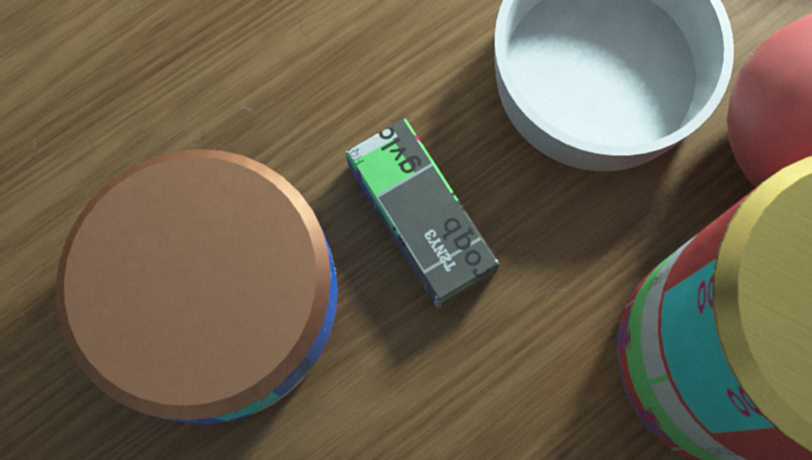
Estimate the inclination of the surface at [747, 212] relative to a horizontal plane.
About 45°
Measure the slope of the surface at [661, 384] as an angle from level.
About 90°
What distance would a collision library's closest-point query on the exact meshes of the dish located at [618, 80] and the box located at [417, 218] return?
About 0.032 m
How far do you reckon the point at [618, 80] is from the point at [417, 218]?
About 0.091 m
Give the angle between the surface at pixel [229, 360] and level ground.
About 0°
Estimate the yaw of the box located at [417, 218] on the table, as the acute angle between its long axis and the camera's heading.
About 30°
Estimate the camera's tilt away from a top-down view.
About 14°
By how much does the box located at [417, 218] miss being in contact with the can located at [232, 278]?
About 0.020 m
